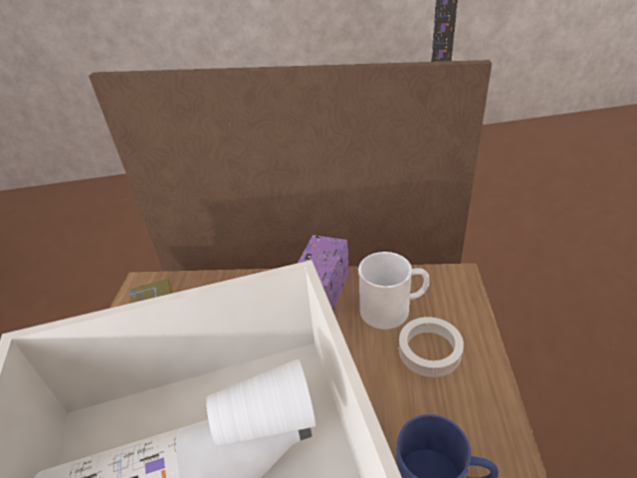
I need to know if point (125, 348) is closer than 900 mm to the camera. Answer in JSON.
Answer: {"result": true}
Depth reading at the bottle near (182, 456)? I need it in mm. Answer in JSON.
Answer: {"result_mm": 538}
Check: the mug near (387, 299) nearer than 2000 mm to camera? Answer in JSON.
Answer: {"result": true}
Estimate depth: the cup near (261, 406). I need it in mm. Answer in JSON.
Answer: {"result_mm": 510}
